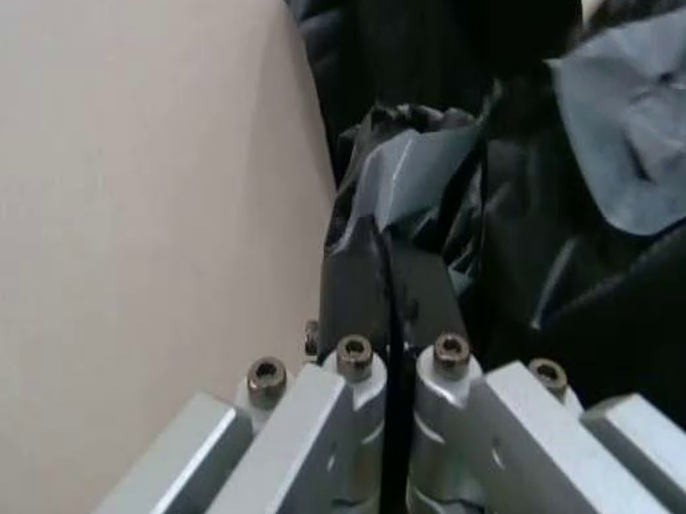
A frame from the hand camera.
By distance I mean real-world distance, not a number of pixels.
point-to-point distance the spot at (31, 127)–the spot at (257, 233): 192 mm
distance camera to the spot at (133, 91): 355 mm
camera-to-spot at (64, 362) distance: 365 mm
